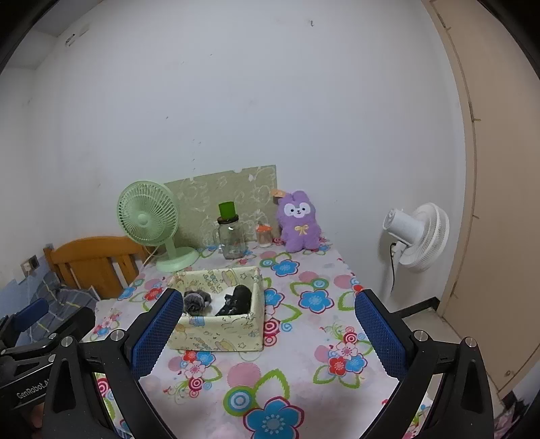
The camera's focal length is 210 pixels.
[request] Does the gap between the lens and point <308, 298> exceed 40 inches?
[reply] no
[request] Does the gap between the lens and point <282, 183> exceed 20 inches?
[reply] yes
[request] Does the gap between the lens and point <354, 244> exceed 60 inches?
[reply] no
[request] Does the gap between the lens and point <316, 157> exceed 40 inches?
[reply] no
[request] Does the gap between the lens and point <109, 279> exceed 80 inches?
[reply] no
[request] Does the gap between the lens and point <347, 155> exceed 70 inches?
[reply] no
